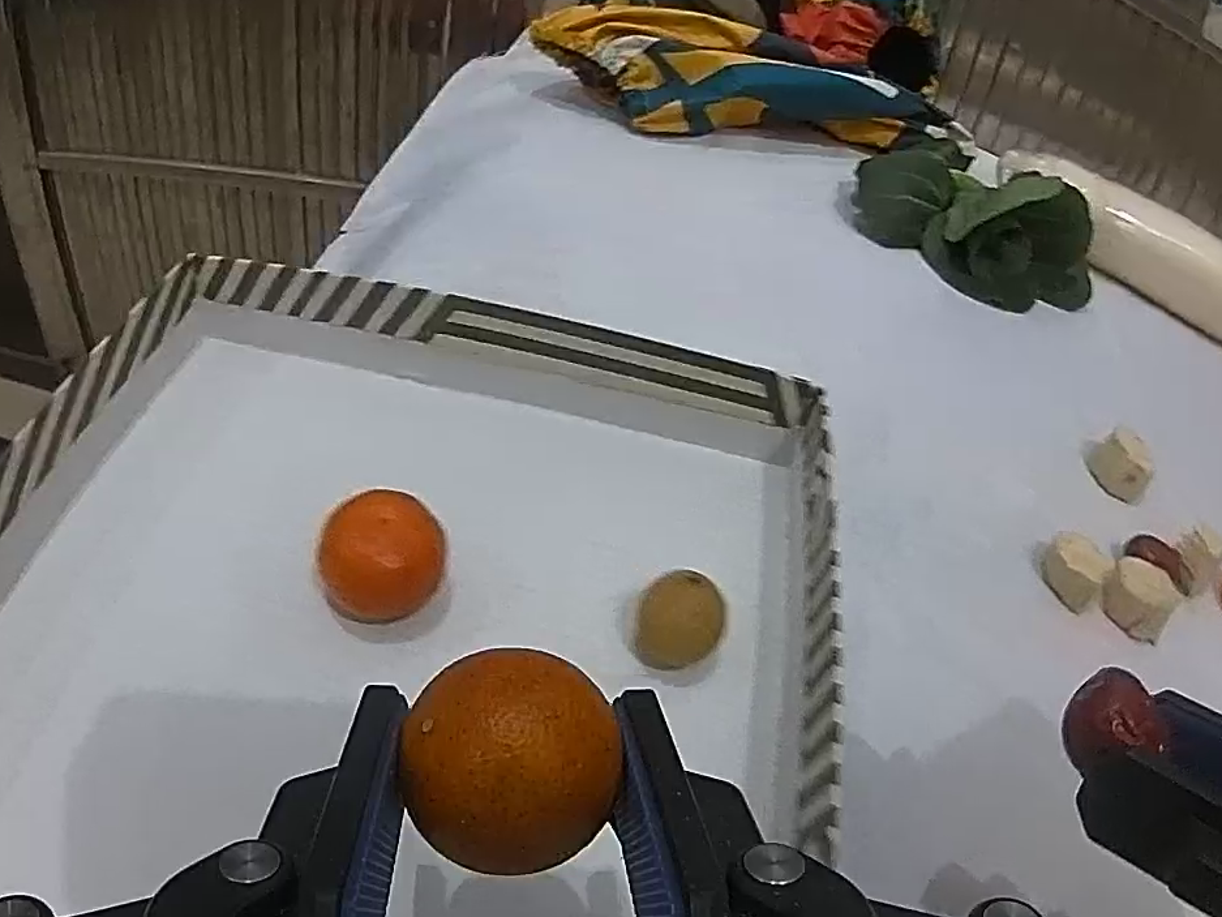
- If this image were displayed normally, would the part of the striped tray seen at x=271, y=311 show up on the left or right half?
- left
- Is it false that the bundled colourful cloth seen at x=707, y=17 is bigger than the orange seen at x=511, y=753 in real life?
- no
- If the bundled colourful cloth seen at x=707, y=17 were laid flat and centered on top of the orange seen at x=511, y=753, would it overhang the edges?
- yes
